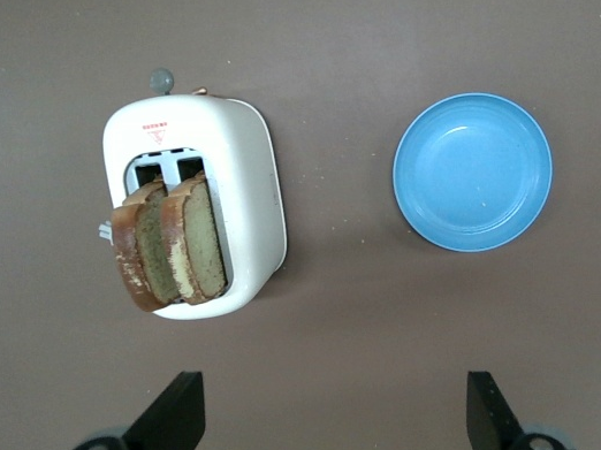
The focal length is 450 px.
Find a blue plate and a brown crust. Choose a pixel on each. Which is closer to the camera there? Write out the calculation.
Blue plate: pixel (472, 172), depth ≈ 57.3 cm
Brown crust: pixel (124, 218), depth ≈ 36.6 cm
Depths: 36.6 < 57.3
Closer: brown crust
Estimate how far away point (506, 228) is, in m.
0.577
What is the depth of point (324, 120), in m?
0.571
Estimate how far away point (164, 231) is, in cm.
35.9
